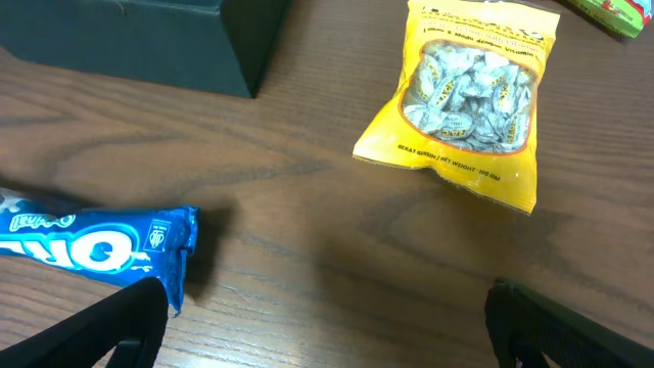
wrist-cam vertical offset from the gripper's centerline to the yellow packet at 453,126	0.019 metres up.
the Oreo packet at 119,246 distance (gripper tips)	0.128 metres.
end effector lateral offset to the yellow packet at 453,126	0.077 metres to the right.
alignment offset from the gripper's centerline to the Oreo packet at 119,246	0.105 metres to the left, 0.029 metres down.
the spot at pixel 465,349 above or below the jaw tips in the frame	Below.
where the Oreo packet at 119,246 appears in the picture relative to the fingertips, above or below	Above.
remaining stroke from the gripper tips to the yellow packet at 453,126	0.125 metres.
